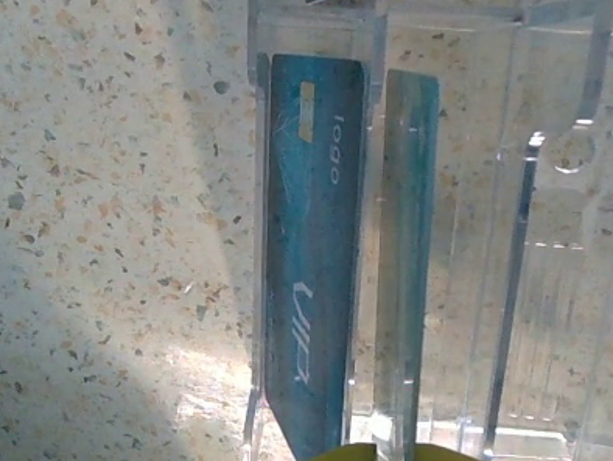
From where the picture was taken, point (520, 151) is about 0.13 m away.
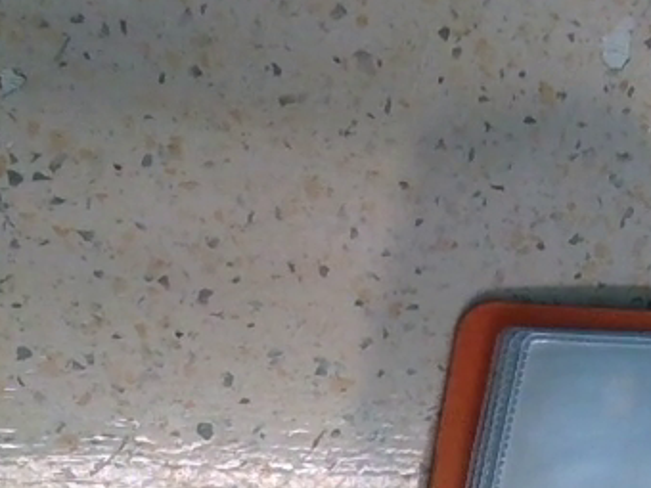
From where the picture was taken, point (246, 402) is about 0.15 m away.
